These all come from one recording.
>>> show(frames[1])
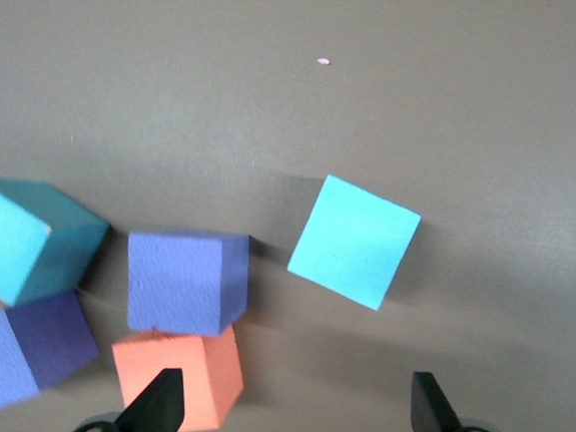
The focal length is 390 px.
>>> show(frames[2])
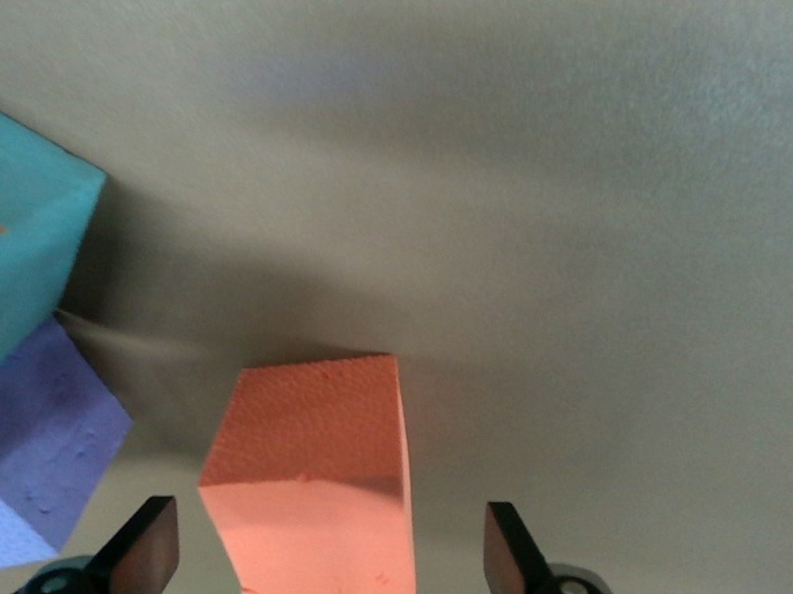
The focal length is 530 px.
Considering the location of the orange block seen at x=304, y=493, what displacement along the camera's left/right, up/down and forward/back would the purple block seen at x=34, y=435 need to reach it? Right by 9.0 cm, down by 1.3 cm, back by 1.8 cm.
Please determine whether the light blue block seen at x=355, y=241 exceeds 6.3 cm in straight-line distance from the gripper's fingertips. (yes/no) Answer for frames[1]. Yes.
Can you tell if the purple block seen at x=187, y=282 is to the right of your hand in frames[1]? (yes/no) No.
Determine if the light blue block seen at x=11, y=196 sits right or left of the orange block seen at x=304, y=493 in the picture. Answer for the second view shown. Left.
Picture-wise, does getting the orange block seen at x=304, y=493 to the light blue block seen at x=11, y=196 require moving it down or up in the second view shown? Up.
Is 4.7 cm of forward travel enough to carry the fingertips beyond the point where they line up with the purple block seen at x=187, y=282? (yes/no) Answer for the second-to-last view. No.
